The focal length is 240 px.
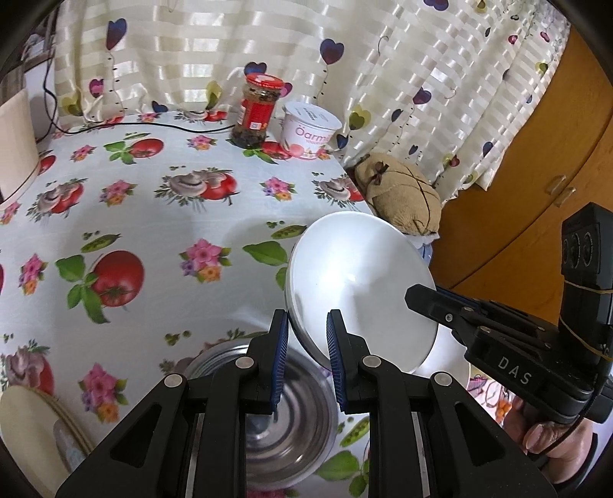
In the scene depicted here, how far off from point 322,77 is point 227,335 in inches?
21.26

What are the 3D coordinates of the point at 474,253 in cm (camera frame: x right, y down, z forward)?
(67.5, -1.5, 76.2)

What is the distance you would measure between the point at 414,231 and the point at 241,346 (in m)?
0.570

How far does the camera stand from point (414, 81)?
410 millimetres

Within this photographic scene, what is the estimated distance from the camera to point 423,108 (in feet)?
1.833

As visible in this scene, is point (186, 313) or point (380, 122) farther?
point (380, 122)

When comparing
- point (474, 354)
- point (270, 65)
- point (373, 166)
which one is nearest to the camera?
point (474, 354)

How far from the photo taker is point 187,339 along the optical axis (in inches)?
7.47

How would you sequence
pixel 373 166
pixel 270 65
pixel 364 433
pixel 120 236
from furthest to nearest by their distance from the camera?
1. pixel 373 166
2. pixel 270 65
3. pixel 120 236
4. pixel 364 433

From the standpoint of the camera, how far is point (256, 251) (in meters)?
0.273

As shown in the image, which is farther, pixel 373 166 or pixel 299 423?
pixel 373 166

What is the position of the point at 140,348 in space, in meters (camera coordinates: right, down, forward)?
(-0.150, 0.083, 0.166)

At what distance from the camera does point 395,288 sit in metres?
0.172

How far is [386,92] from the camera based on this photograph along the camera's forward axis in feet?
1.506

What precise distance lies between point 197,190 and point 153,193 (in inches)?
2.49

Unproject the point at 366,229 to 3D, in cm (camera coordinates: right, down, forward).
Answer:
(4.5, -2.1, 16.8)

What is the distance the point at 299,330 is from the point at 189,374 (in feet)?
0.344

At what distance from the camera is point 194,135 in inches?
14.37

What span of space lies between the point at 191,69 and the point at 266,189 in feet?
1.037

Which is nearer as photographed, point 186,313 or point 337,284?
point 337,284

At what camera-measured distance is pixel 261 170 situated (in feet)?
1.197

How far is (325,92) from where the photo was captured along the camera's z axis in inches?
17.58

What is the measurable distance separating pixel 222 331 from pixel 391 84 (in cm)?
61.9
